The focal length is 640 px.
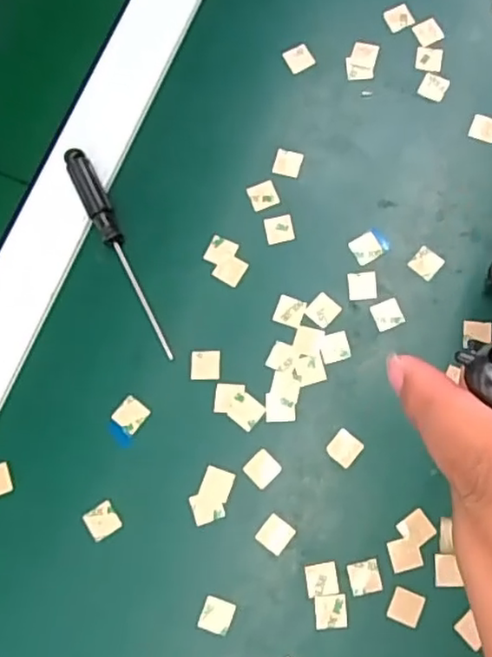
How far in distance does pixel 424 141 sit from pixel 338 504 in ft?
0.70

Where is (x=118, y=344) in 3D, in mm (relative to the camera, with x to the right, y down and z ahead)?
(-68, 8, 368)

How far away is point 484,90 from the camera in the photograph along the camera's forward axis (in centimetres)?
36.2

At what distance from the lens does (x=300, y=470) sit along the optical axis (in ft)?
1.10

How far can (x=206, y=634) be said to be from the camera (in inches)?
12.86

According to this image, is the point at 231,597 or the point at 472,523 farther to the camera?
the point at 231,597

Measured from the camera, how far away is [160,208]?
1.243 feet

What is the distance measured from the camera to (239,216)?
0.37 metres

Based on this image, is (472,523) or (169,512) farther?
(169,512)

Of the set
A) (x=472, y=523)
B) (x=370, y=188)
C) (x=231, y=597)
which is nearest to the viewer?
(x=472, y=523)

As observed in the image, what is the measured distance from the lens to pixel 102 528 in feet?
1.14

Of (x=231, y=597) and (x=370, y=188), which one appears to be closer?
(x=231, y=597)

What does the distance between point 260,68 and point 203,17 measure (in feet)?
0.17

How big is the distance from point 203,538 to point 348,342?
0.417ft

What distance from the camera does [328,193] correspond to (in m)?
0.37

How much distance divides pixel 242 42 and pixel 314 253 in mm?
142

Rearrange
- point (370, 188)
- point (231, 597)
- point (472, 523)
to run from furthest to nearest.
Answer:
point (370, 188) → point (231, 597) → point (472, 523)

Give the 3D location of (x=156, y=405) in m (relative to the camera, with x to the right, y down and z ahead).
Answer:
(-0.046, 0.041, 0.357)

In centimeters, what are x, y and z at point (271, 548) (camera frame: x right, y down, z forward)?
(1.4, 11.3, 33.0)

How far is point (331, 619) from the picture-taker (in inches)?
12.47

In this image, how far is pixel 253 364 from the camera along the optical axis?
0.35 metres

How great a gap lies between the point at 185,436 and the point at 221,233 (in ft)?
0.38

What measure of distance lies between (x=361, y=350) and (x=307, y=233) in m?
0.07
